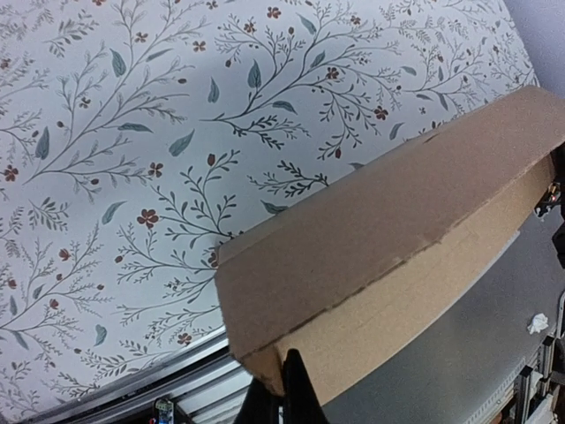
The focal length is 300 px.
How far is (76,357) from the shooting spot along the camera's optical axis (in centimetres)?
24.8

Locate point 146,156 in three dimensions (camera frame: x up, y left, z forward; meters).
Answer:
(0.048, 0.125, 0.263)

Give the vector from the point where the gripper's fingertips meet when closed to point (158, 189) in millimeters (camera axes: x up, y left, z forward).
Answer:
(70, 114, 175)

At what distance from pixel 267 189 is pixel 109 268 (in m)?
0.176

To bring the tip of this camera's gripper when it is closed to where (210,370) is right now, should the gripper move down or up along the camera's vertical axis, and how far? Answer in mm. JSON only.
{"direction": "down", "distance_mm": 125}

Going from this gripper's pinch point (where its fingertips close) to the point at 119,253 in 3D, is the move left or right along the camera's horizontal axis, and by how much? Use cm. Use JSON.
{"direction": "left", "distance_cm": 15.4}

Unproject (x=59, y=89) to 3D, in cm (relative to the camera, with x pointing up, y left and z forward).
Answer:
(11.9, 22.2, 23.2)

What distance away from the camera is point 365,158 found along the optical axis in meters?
0.324

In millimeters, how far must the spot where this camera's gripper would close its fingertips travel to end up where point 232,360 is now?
238

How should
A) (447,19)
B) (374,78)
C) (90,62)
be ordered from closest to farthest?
(90,62) < (374,78) < (447,19)

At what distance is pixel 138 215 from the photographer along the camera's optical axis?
10.37 inches

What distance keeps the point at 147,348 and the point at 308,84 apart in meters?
0.326

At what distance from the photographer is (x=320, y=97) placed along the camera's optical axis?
0.307 metres

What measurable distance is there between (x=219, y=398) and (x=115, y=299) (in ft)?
0.537

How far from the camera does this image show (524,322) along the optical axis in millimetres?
458

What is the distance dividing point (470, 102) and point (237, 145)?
0.351 meters

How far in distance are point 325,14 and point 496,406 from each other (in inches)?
33.20

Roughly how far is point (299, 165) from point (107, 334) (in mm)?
267

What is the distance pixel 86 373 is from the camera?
0.250m

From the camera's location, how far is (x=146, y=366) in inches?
10.63

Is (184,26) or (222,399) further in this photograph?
(222,399)

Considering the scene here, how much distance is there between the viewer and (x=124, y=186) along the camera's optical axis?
25.9 centimetres

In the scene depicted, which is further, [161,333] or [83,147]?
[161,333]

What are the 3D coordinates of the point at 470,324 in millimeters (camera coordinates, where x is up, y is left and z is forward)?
(-190, -309, 396)

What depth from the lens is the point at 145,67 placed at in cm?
25.6

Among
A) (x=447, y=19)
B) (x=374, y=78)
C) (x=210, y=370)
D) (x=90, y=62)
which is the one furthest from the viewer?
(x=447, y=19)
